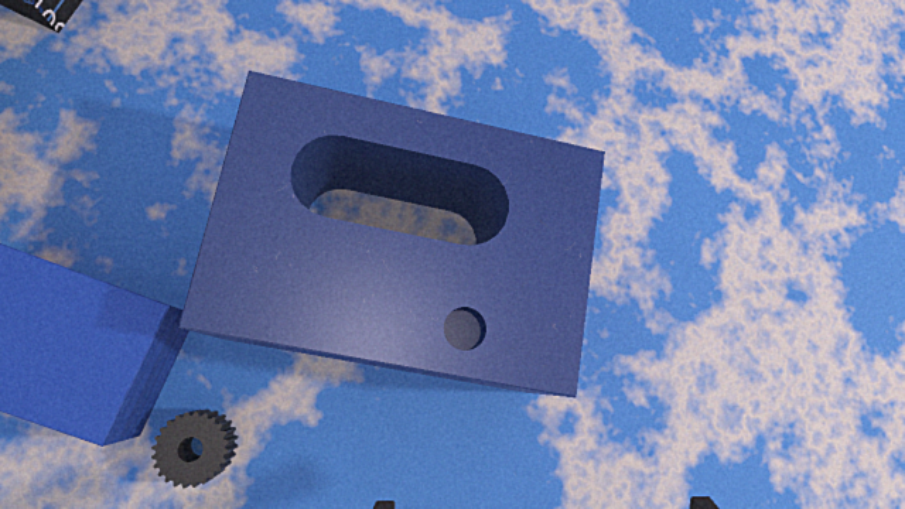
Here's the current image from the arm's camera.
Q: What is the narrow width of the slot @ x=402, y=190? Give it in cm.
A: 2.6
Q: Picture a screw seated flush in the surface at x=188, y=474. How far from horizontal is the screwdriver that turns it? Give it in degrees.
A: 90
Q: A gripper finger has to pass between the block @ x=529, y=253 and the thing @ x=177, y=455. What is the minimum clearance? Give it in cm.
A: 2.5
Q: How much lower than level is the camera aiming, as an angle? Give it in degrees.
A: 75
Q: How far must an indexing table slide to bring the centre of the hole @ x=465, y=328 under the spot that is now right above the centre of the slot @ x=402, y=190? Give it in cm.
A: 4.6
